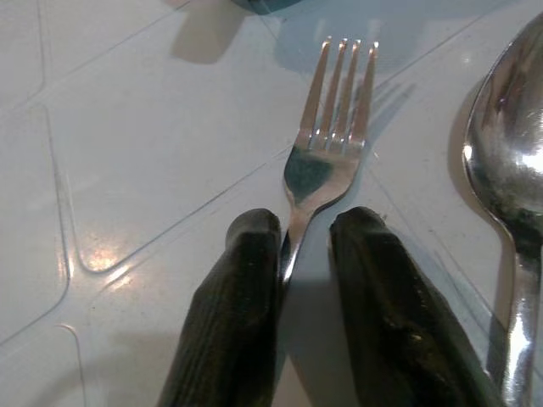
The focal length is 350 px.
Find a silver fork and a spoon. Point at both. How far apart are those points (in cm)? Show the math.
Silver fork: pixel (323, 163), depth ≈ 11.0 cm
Spoon: pixel (502, 154), depth ≈ 9.6 cm
Gap across the image ≈ 4.7 cm
Depth gap = 11.0 − 9.6 = 1.4 cm
Distance = √(gap across the image² + depth gap²) = √(4.7² + 1.4²) = 4.9 cm
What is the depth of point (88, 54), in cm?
16.1
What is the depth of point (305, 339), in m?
0.09
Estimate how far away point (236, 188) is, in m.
0.12
